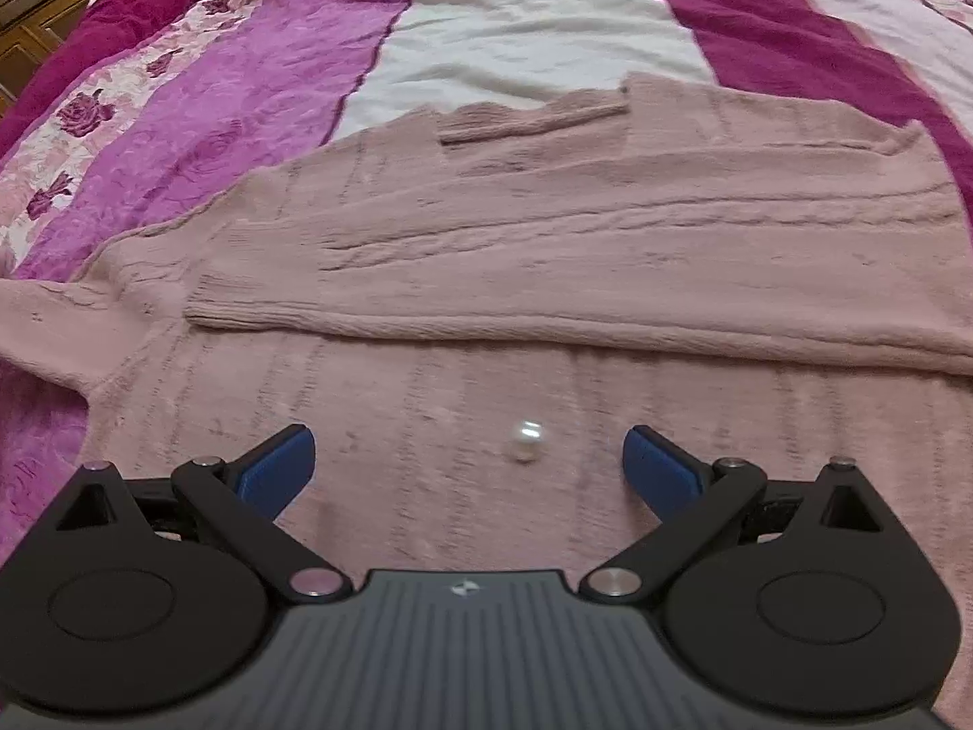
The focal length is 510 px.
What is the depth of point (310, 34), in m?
0.579
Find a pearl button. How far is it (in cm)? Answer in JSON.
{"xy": [527, 434], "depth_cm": 16.6}
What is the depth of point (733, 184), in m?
0.220
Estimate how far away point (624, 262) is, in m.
0.203
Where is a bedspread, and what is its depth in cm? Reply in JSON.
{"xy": [342, 23], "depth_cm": 57.7}
